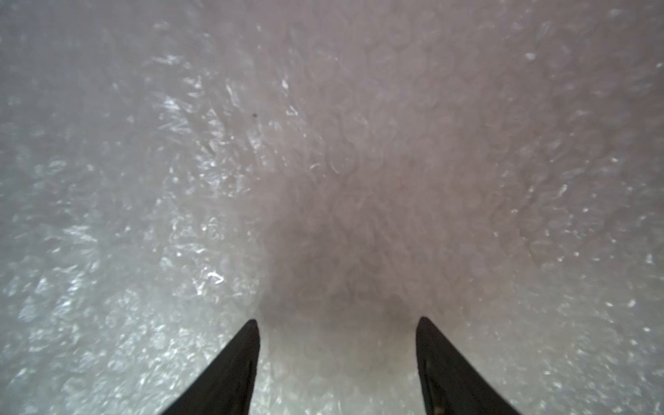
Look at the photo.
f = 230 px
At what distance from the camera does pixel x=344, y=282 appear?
11.0 cm.
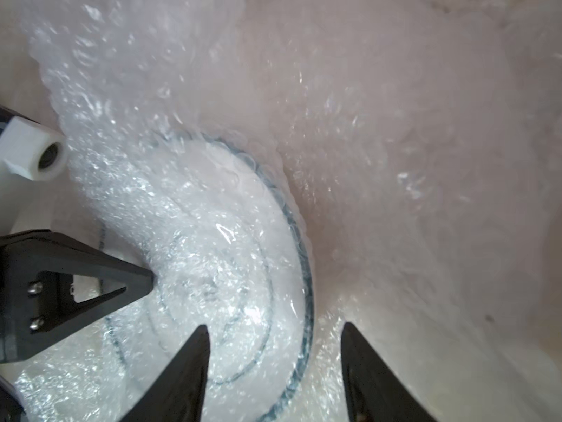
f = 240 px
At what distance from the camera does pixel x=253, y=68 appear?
14.9 cm.
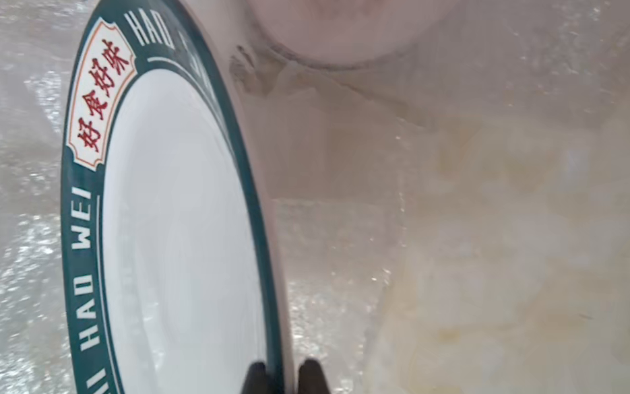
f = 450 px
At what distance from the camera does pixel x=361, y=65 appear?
32.3 cm.
